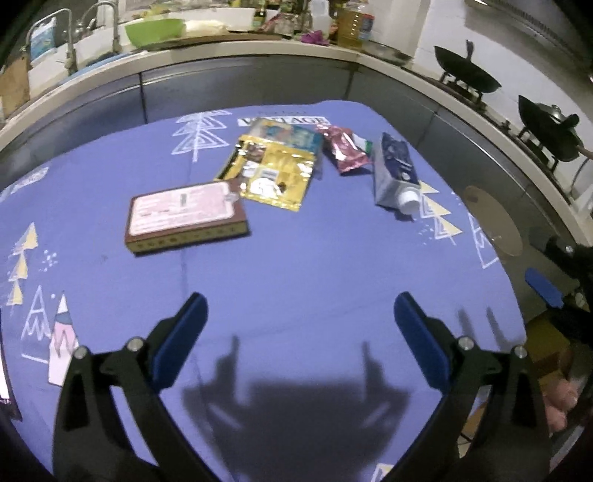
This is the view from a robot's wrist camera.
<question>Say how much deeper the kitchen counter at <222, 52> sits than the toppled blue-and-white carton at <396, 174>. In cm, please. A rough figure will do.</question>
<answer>19 centimetres</answer>
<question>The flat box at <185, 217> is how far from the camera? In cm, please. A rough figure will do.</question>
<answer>19 centimetres</answer>
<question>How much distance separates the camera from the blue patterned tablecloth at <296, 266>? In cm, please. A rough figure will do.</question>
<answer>21 centimetres</answer>
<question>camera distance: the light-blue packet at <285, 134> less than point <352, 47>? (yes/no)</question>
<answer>Yes</answer>
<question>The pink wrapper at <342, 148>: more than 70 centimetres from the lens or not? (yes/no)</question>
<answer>No</answer>
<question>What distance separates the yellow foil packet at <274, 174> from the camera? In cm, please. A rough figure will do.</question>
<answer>26 centimetres</answer>
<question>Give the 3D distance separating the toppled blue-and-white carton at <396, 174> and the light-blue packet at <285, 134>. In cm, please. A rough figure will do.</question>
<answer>15 centimetres</answer>
